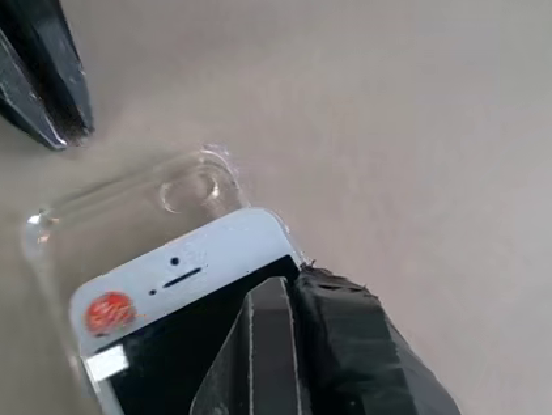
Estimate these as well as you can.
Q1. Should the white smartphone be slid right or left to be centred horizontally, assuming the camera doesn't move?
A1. right

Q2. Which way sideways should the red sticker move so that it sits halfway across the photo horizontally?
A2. right

